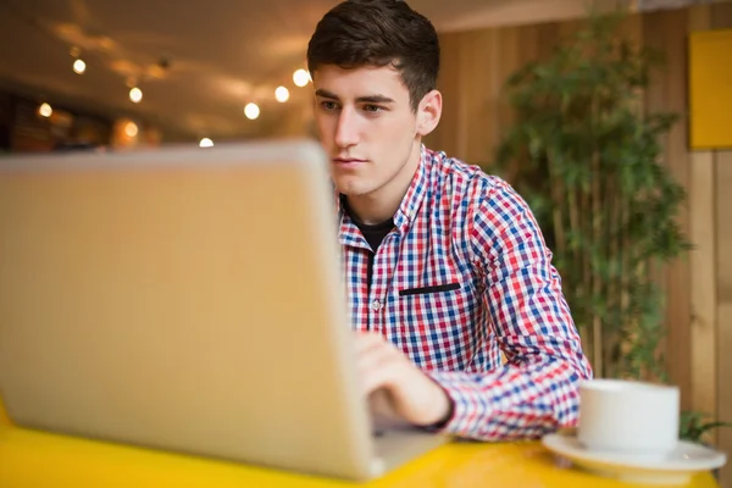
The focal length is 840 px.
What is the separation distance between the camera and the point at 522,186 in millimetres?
4305

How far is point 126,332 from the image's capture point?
0.76 metres

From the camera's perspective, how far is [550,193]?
4.29 metres

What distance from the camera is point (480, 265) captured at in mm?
1544

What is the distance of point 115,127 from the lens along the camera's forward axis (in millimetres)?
10742

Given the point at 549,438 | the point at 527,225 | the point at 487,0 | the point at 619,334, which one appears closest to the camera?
the point at 549,438

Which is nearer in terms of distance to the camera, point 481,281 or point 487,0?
point 481,281

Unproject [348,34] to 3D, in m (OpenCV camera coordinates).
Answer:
(-0.03, -0.40, 1.62)

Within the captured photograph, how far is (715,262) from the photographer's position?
4164 millimetres

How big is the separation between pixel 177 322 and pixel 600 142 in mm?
3642

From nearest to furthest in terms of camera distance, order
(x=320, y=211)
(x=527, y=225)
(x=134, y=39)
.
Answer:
(x=320, y=211) < (x=527, y=225) < (x=134, y=39)

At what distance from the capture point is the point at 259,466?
2.57 feet

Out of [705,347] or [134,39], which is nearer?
[705,347]

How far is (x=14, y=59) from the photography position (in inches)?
313

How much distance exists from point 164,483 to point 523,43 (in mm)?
4237

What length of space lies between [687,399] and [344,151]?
317 cm

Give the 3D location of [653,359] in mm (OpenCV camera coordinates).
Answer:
(1344, 540, 3938)

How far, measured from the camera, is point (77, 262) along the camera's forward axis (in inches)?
30.1

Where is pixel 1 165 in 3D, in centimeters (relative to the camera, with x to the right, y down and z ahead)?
(-33, -7, 77)

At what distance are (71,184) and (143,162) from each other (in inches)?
3.7

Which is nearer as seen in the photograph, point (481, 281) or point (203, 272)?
point (203, 272)

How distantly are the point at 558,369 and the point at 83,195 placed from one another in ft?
2.12

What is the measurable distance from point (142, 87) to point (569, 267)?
20.0 feet
